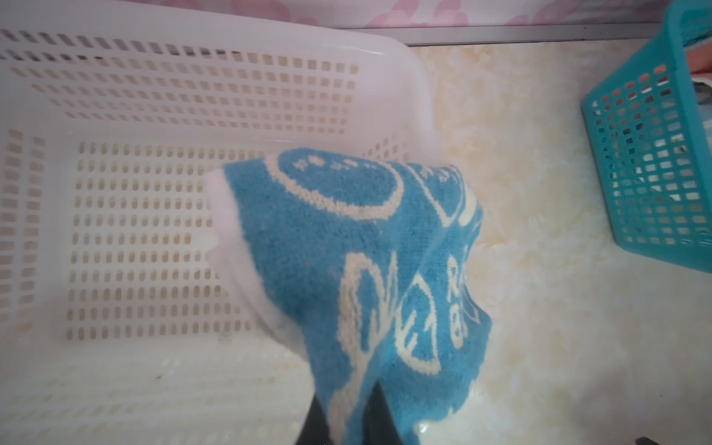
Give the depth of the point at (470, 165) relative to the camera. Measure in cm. 29.7 centimetres, roughly.
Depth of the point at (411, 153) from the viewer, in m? 0.183 metres, roughly.
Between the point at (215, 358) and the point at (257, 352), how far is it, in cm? roughly 3.9 centimetres
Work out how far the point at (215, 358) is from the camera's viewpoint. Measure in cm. The camera is 24.0 centimetres from the point at (215, 358).
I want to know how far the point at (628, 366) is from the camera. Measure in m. Depth: 0.311 metres.
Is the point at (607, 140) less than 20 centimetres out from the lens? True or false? False
